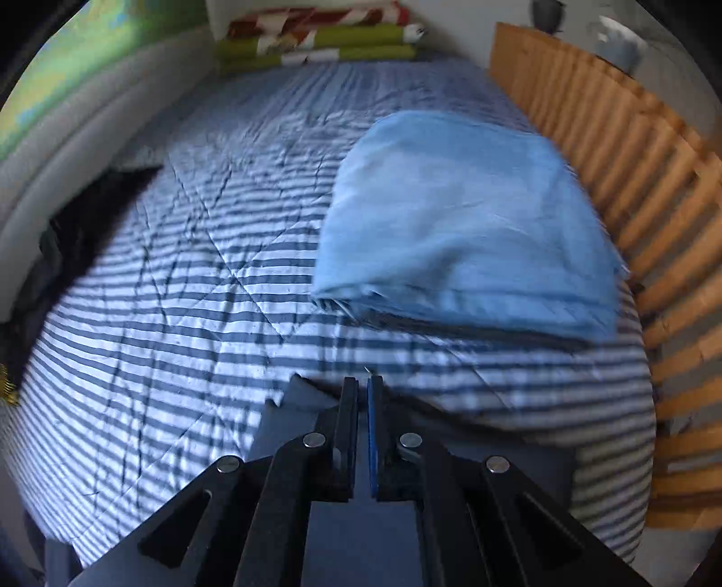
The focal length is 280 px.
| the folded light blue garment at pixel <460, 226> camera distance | 19.2 centimetres |
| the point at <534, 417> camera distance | 21.0 centimetres |
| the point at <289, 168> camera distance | 36.8 centimetres |
